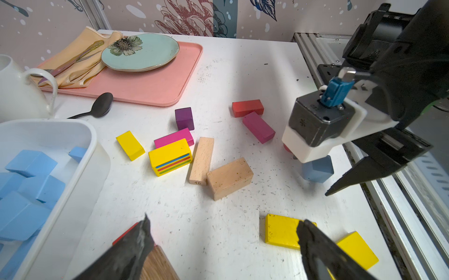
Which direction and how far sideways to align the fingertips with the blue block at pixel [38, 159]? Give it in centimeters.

26.5 cm left

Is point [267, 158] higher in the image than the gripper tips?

yes

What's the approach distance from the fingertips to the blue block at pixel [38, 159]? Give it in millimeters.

125 mm

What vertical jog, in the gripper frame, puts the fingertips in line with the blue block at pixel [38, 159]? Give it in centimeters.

4.1 cm down

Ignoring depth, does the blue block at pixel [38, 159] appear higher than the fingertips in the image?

yes

